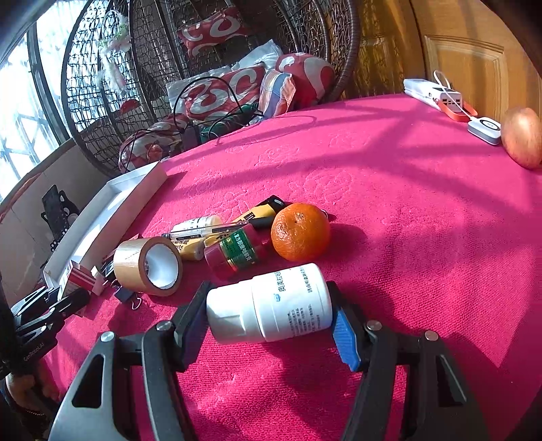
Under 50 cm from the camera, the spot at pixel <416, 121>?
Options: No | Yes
Yes
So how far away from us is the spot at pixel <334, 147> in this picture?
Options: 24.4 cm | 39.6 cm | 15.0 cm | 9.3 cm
24.4 cm
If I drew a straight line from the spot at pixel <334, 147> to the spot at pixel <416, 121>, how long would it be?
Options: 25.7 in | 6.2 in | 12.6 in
6.2 in
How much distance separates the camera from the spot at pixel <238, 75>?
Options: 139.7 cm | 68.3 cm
68.3 cm
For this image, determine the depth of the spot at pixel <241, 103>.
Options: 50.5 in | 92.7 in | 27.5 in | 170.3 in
27.5 in
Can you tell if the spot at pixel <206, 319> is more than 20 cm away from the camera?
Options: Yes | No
No
